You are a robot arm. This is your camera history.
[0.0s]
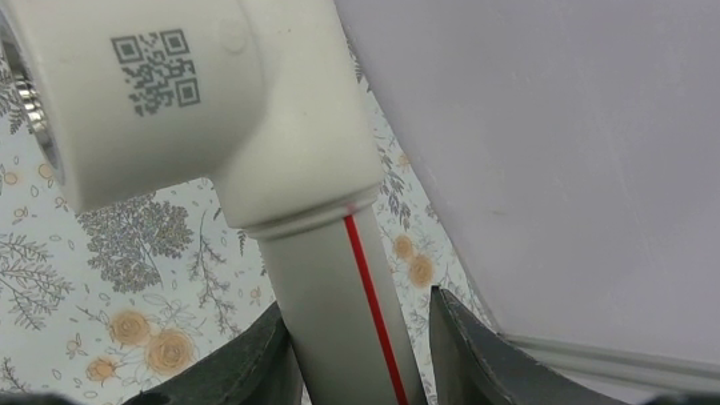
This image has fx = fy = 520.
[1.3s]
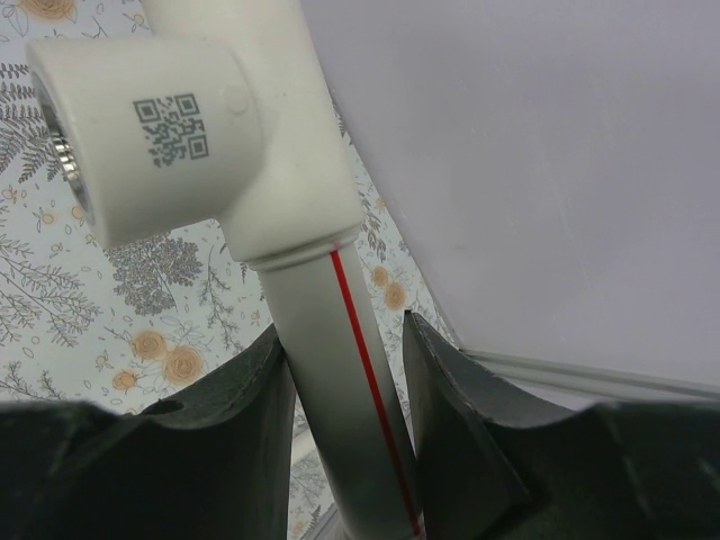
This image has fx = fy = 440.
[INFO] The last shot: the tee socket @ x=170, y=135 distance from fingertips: 90 millimetres.
